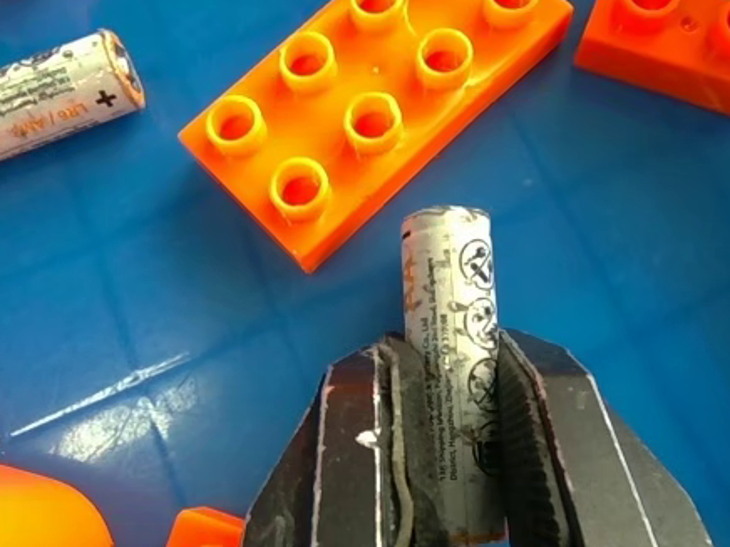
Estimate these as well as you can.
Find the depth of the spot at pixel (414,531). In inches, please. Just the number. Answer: 2.5
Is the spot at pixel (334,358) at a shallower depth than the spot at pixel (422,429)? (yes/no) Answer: No.
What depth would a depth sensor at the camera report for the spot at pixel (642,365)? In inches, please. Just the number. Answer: 3.9
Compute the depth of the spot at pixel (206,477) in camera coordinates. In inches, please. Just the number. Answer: 3.9
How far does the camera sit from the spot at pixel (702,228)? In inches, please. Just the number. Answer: 4.1
